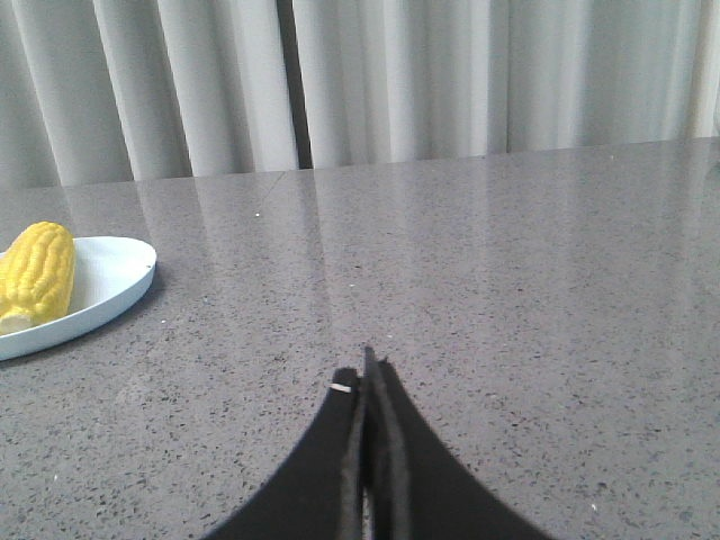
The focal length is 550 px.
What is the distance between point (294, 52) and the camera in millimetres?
742

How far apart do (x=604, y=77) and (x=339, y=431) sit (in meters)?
0.759

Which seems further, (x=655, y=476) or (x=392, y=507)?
(x=655, y=476)

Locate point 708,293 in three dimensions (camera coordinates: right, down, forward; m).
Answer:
(0.218, 0.022, 0.347)

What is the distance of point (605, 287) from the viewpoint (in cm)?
36.6

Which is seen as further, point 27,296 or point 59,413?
point 27,296

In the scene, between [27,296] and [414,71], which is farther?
[414,71]

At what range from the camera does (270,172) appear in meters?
0.768

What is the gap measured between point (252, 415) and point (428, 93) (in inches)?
22.50

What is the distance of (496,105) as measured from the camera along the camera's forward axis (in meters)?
0.728

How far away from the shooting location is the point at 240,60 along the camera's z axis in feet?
2.440

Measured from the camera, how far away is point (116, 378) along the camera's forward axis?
31.8 centimetres

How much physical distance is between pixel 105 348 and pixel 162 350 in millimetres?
40

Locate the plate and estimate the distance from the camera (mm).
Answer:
(107,282), 444 mm

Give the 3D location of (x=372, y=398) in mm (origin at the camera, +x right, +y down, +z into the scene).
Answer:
(3, 25, 96)

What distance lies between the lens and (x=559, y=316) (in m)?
0.336

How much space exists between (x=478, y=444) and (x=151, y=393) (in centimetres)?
17.4

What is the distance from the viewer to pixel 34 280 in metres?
0.354
